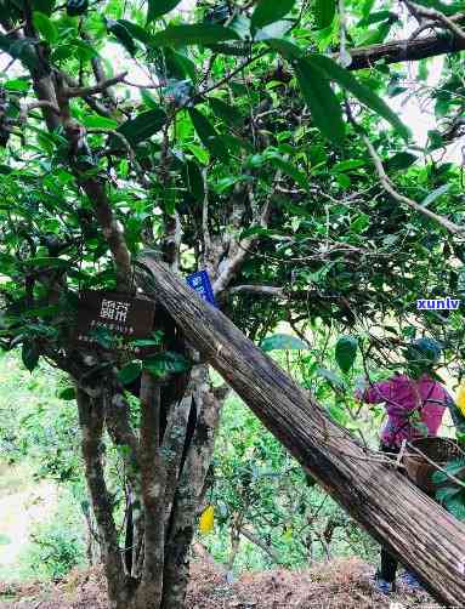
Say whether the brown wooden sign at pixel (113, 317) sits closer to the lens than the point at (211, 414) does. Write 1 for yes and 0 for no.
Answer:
1
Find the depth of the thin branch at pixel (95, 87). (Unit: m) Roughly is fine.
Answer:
2.1
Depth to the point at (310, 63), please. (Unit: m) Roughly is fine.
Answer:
1.7
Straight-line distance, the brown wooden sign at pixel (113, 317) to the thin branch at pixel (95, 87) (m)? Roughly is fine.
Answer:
1.0
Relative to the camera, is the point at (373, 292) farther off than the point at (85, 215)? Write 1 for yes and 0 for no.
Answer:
1
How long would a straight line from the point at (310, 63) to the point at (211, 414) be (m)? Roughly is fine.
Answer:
2.9
